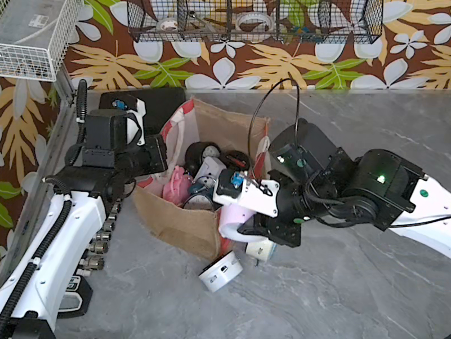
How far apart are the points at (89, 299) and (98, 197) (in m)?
0.412
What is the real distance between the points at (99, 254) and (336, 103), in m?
0.746
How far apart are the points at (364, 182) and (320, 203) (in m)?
0.085
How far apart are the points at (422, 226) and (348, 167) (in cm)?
11.9
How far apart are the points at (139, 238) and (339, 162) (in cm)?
59.0
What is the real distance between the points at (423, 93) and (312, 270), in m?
0.683
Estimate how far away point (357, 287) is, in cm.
87.4
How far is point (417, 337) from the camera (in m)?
0.813
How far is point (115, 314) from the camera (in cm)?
83.7
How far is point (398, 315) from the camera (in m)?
0.840
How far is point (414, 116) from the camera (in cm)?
118.4
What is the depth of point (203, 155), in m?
0.959
